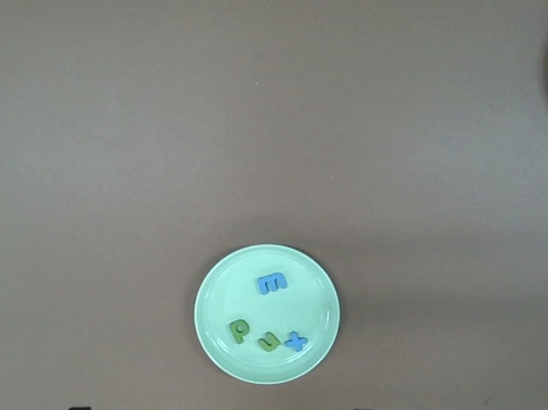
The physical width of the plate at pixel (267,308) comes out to 20.0 centimetres.
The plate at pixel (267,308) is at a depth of 62.9 centimetres.
